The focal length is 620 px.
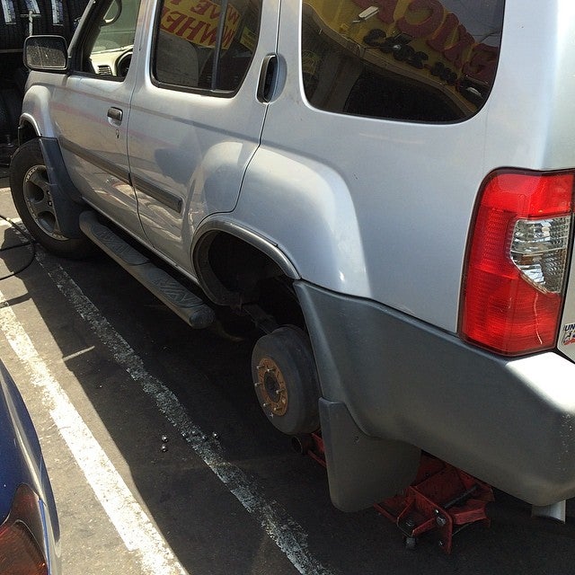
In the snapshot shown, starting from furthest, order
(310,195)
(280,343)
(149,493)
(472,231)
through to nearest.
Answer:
(149,493), (280,343), (310,195), (472,231)

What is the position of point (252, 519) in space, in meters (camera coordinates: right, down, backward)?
(-0.14, 0.93, -2.46)

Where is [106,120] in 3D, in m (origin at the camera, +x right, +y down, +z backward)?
(-0.93, -0.86, -3.17)

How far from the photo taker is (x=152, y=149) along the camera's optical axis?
8.96ft

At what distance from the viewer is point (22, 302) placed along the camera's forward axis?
14.0ft

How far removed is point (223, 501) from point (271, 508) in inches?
8.1

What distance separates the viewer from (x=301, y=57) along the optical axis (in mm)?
1955

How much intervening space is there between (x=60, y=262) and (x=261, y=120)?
3.27 meters

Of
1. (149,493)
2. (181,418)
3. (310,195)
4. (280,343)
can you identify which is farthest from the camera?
(181,418)

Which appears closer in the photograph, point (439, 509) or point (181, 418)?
point (439, 509)

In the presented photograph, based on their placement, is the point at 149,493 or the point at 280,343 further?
the point at 149,493

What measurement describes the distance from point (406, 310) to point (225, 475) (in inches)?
56.2

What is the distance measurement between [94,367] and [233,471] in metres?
1.21

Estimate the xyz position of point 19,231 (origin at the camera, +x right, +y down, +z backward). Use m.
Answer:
(-2.37, -0.50, -5.43)

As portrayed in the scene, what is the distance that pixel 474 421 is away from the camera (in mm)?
1573

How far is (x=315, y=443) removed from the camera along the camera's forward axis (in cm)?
258

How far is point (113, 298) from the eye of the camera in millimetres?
4270

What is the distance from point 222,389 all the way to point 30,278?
2131mm

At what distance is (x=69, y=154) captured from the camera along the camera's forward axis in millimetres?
3891

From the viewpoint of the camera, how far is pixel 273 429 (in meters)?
2.97

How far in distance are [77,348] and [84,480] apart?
118 cm

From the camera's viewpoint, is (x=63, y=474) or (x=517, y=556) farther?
(x=63, y=474)

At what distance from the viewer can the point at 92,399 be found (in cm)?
321
